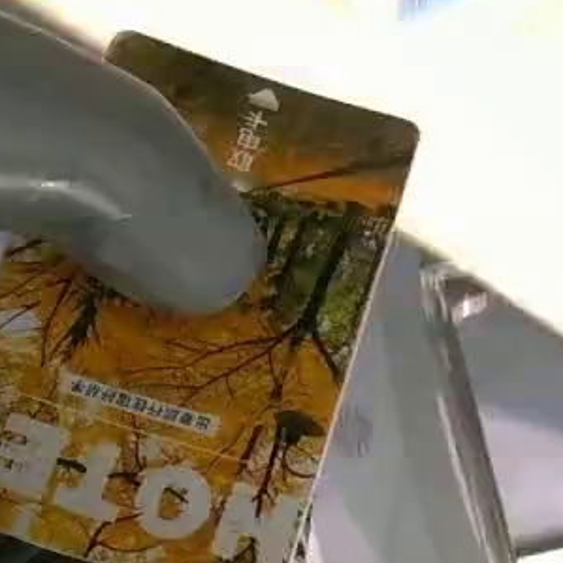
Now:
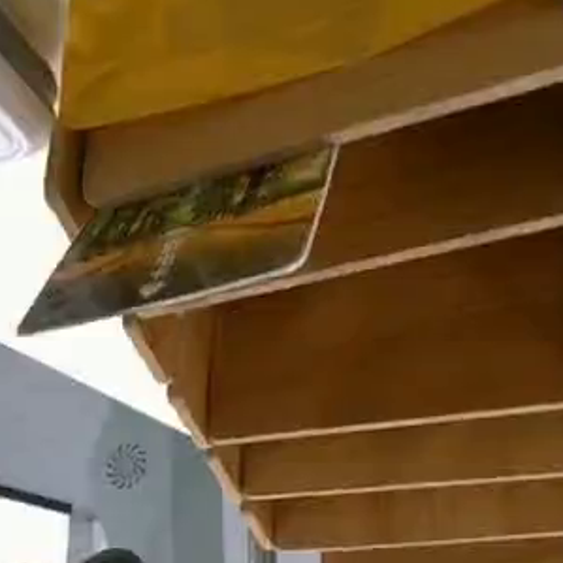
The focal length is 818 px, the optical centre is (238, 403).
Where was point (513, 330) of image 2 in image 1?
out of view
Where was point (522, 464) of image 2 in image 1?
out of view
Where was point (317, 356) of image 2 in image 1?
out of view
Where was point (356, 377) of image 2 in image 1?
out of view
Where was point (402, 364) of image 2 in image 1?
out of view
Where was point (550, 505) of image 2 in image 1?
out of view
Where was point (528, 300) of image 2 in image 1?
out of view
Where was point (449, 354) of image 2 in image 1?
out of view
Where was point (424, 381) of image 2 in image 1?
out of view
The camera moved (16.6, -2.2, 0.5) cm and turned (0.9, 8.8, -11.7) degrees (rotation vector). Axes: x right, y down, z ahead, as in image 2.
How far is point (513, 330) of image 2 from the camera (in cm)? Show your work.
In image 1: out of view, so can't triangulate
Depth ~ 19.3 cm
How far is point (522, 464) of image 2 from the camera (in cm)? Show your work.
In image 1: out of view, so can't triangulate
Depth ~ 20.3 cm
